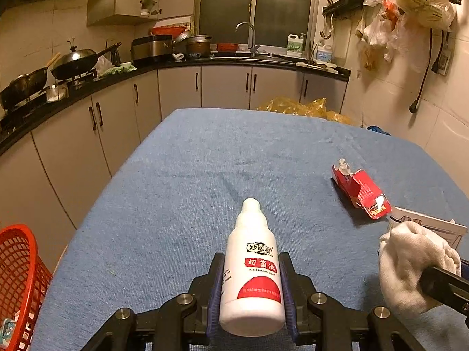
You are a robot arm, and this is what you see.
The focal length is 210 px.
<question>Jaw opening for the white bottle at 251,295?</question>
<answer>27 mm.</answer>
<question>how far away is the white bottle at 251,295 from the camera in this shot</question>
<answer>81 mm.</answer>
<question>From the blue cloth at 155,229, how far is the white cloth at 410,249?</question>
<answer>200 mm.</answer>
<question>Find which of the blue cloth at 155,229 and the white cloth at 410,249 lies farther from the camera.</question>
<answer>The blue cloth.</answer>
